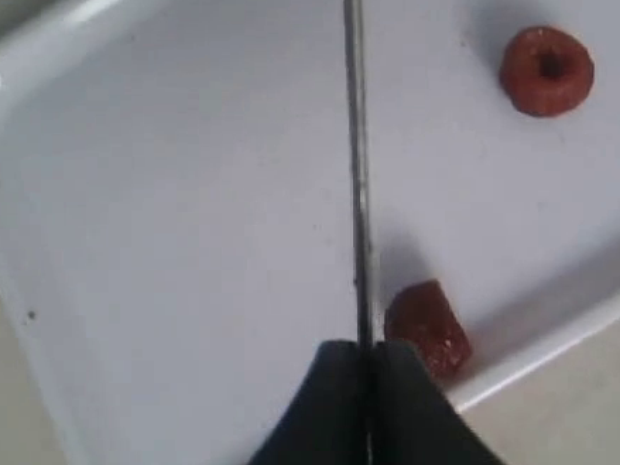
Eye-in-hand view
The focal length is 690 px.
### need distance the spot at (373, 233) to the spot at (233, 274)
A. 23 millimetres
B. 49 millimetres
B

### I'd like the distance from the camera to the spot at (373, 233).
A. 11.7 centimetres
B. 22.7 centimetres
B

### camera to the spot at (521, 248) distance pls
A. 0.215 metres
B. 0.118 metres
A

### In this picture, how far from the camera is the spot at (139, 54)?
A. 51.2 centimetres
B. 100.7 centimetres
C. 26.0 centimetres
C

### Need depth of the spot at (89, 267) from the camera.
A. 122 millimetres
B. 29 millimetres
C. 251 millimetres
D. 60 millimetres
C

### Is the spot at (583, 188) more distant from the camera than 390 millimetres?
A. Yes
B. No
B

